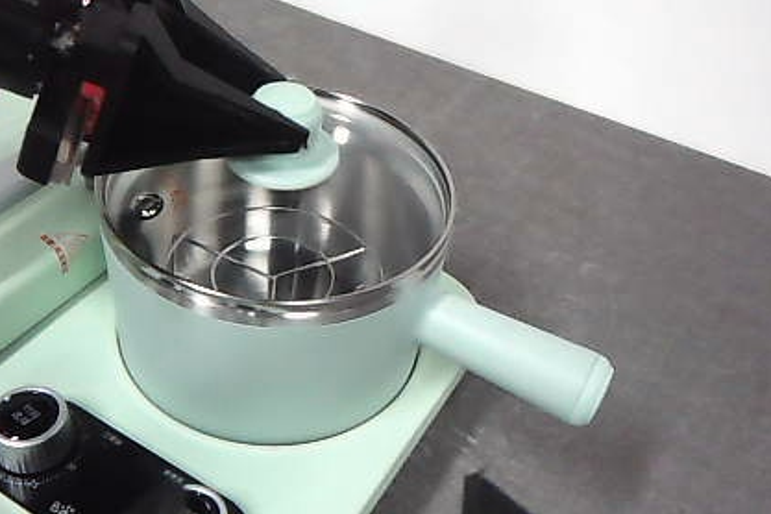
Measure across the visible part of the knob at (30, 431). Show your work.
Physical size ≈ 3.7 cm
Endpoints: (18, 389), (43, 472)
Size in pixels = √((43 − 18)² + (472 − 389)²) = 87 px
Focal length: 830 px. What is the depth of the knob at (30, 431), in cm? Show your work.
Depth = focal length × physical size ÷ size in pixels = 830 × 3.7 ÷ 87 = 35.3 cm
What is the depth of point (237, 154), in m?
0.32
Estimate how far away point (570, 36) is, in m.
0.69
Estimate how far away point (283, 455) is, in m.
0.37
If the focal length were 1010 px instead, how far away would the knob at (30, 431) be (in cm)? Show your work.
Depth = focal length × physical size ÷ size in pixels = 1010 × 3.7 ÷ 87 = 43.0 cm
